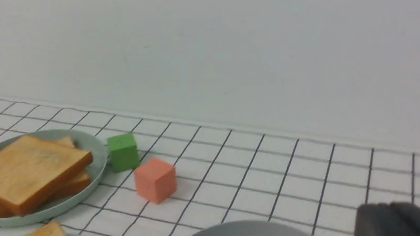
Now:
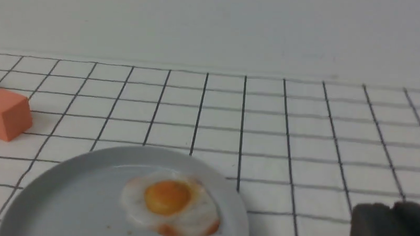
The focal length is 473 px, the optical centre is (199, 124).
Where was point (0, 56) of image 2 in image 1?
[153, 122]
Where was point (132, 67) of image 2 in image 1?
[263, 135]
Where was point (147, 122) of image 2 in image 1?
[274, 193]
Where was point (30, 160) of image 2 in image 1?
[173, 224]
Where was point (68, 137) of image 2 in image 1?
[205, 204]
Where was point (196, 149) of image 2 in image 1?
[318, 227]
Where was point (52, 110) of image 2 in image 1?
[193, 176]
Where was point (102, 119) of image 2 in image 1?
[234, 187]
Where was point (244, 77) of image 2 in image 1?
[371, 149]
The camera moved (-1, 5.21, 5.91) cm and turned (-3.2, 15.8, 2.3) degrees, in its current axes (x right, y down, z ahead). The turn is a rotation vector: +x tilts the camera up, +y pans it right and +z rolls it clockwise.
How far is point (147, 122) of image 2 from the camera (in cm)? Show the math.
In image 1: (274, 193)
Lens distortion: small
With the camera's turn undone = (274, 193) rotated by (3.2, -15.8, -2.3) degrees = (145, 165)
Shift in y = 165 - 122 = 43 px
Pixels from centre = 165 - 124 = 41 px
Depth = (focal length · move down - pixels from centre · move ahead) / shift = (473 · 5.21 - 41 · 5.91) / 43 = (2464.33 - 242.31) / 43 = 2222.02 / 43 = 51.7 cm
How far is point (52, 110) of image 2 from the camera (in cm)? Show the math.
In image 1: (193, 176)
Lens distortion: small
With the camera's turn undone = (193, 176) rotated by (3.2, -15.8, -2.3) degrees = (61, 154)
Shift in y = 154 - 110 = 44 px
Pixels from centre = 154 - 124 = 30 px
Depth = (focal length · move down - pixels from centre · move ahead) / shift = (473 · 5.21 - 30 · 5.91) / 44 = (2464.33 - 177.3) / 44 = 2287.03 / 44 = 52.0 cm
